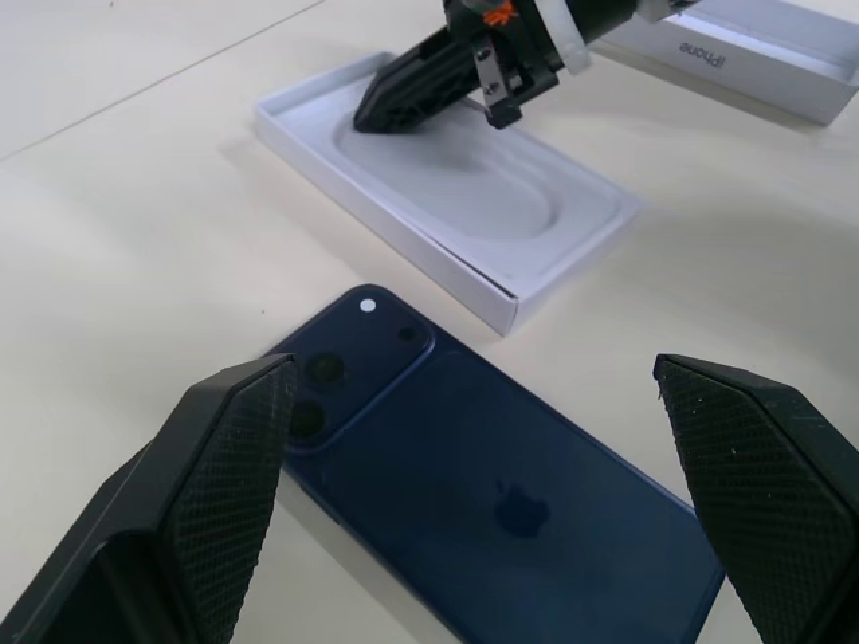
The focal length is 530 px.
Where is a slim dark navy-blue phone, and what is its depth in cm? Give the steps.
Location: (517, 526)
Endpoints: (413, 592), (548, 407)
Span in pixels = √((548 − 413)² + (592 − 407)²) = 229 px
True span ≈ 7.5 cm
Depth = focal length × true span ÷ span in pixels = 530 × 7.5 ÷ 229 = 17.4 cm
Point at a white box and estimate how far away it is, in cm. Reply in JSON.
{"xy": [487, 208], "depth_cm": 24.4}
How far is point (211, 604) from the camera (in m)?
0.07
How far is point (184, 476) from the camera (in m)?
0.06
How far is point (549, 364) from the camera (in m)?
0.20
